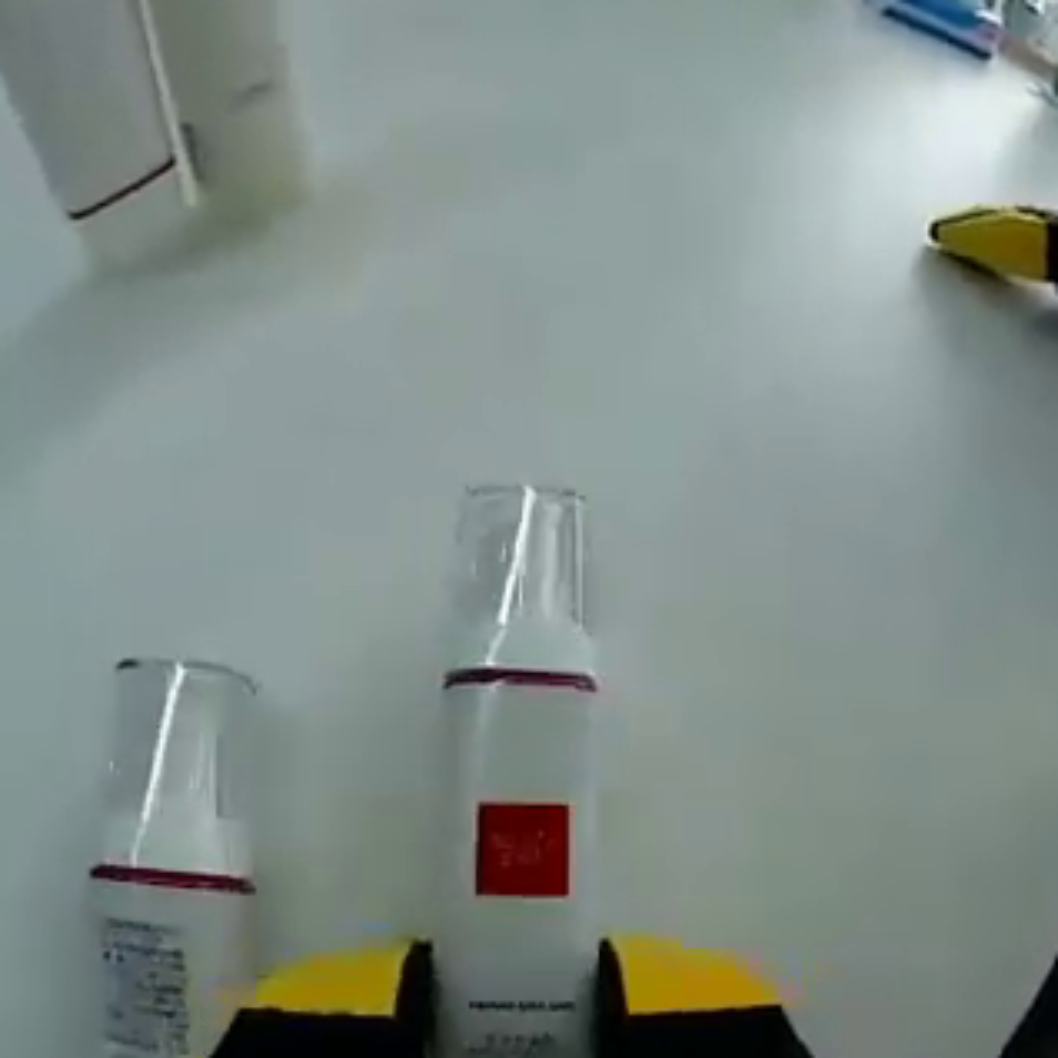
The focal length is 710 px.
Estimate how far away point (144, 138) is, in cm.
16.4
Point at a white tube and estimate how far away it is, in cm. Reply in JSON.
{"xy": [111, 141], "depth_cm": 15.4}
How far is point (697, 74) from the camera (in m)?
0.28
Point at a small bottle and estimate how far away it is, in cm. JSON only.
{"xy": [177, 866], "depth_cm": 10.5}
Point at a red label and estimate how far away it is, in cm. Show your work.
Position in the image: (524, 840)
Edges: (477, 850), (567, 850)
Size in pixels = 567 - 477 = 90 px
Real size: about 1.4 cm
Depth = focal length * real size / size in pixels = 710 * 1.4 / 90 = 11.0 cm
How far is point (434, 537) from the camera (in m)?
0.16
